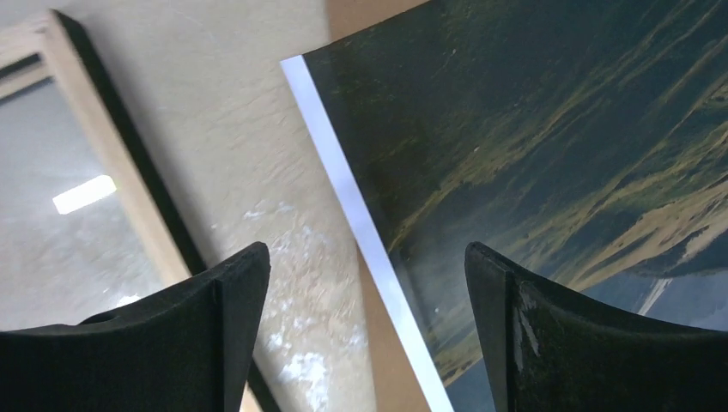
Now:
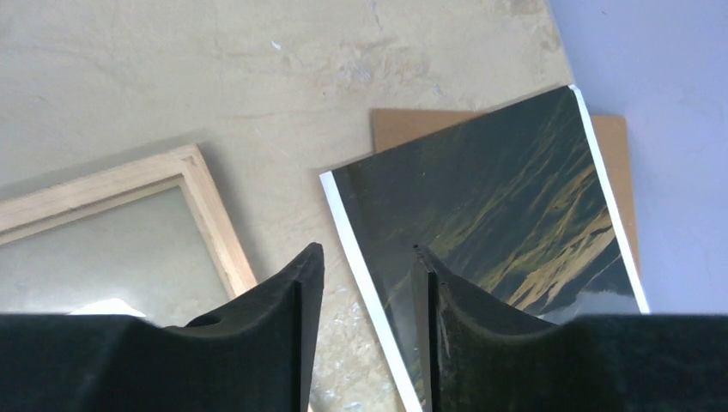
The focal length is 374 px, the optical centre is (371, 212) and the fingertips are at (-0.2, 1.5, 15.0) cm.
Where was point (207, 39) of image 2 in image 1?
out of view
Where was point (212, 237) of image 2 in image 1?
[84, 132]
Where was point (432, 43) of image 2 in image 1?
out of view
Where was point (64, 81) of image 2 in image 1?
out of view
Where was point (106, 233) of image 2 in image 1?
out of view
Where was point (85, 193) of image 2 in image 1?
out of view
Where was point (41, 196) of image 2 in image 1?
out of view
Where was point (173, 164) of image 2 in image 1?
[28, 39]
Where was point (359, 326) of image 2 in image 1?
[312, 259]
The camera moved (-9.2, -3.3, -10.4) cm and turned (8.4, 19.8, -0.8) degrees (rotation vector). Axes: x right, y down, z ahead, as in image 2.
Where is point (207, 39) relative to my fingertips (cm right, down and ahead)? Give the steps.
In image 1: out of view, so can't triangulate
Depth by eye ≈ 25.1 cm
Right of the camera ≈ -11.1 cm
Down from the camera ≈ -11.8 cm
Offset = (right, down, depth) − fingertips = (-11.1, -11.8, 25.1) − (-0.2, 1.5, 15.0) = (-10.9, -13.3, 10.1) cm
Is that point where the fingertips would close? no
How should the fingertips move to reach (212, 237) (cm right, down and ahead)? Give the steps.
In image 1: (84, 132)
Lens distortion: small
With the camera's turn undone = (84, 132) rotated by (-8.4, -19.8, 0.8) degrees = (-194, 159)
Shift in x = -194 − 212 = -406 px
Pixels from centre = -194 − 371 = -565 px
Depth = (focal length × move right − pixels from centre × move ahead) / shift = (374 × (-9.2) − (-565) × (-10.4)) / (-406) = (-3440.8 − 5876) / (-406) = -9316.8 / (-406) = 22.9 cm
Right of the camera = (x − centre x) × depth / focal length = (212 − 371) × 22.9 / 374 = -9.7 cm
Down from the camera = (y − centre y) × depth / focal length = (237 − 212) × 22.9 / 374 = 1.5 cm
Offset = (right, down, depth) − fingertips = (-9.7, 1.5, 22.9) − (-0.2, 1.5, 15.0) = (-9.5, 0.0, 7.9) cm
Is that point where the fingertips would close? no
